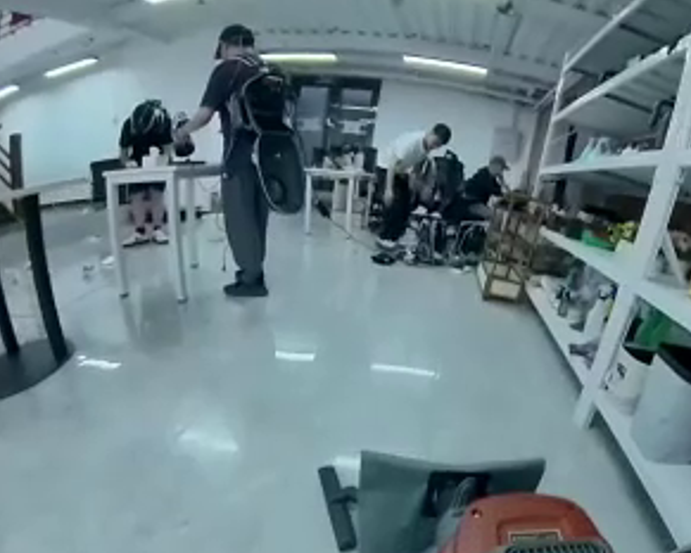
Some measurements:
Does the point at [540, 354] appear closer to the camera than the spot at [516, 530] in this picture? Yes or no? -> No
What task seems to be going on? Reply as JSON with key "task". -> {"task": "people working with equipment at tables in a workshop"}
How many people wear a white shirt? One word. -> One
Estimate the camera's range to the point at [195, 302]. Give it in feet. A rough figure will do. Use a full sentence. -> The z-distance from the camera to the point at [195, 302] is 8 ft.
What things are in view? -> In view are people, backpacks, white tables, shelves filled with assorted items, ceiling lights, a shiny floor and a red object at the bottom edge.
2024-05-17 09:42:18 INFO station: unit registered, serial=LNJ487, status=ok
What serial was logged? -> The logged serial is LNJ487.
